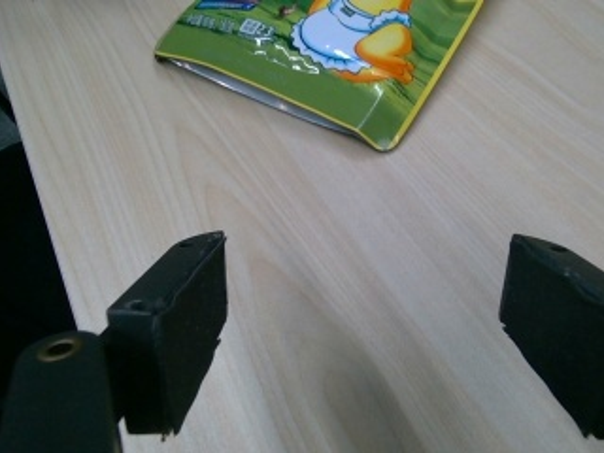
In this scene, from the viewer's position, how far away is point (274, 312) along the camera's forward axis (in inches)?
5.92

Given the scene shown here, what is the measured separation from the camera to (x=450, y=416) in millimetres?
126

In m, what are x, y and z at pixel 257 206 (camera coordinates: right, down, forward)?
(-0.018, -0.008, 0.174)

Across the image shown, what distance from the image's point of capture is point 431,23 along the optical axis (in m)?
0.194

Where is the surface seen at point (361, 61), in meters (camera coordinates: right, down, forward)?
(0.027, -0.074, 0.182)

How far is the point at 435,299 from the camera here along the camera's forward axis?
14.4 cm

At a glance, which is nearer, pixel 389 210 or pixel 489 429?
pixel 489 429

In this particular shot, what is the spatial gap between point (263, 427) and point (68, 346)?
0.276 feet

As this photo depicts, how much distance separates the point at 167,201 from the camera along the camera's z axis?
0.181 meters

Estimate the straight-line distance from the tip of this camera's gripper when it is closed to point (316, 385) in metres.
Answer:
0.053

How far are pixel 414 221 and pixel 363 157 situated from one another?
0.125 feet

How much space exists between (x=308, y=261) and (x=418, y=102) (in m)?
0.088

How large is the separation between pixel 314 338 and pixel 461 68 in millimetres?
149

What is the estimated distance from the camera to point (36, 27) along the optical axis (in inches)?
10.10

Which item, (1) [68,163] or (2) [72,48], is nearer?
(1) [68,163]

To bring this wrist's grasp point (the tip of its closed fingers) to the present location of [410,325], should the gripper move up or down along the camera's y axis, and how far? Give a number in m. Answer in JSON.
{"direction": "down", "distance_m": 0.028}

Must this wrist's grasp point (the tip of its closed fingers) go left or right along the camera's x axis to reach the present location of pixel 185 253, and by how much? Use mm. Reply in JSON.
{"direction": "left", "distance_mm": 39}

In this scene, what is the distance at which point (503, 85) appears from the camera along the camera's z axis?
0.620ft

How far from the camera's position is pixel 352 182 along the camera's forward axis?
0.173 meters

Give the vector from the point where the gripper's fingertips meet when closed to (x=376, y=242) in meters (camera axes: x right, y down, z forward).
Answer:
(0.014, 0.000, 0.047)

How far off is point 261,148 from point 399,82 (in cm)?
6.9

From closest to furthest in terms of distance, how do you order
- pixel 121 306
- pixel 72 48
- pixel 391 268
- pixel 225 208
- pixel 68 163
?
pixel 121 306, pixel 391 268, pixel 225 208, pixel 68 163, pixel 72 48

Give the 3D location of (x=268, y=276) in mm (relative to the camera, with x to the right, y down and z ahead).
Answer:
(-12, 19, 158)

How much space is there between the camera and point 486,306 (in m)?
0.141

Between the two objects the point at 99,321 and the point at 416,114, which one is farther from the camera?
the point at 416,114

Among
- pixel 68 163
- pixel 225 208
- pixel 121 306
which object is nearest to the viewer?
pixel 121 306

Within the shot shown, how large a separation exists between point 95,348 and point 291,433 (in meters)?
0.086
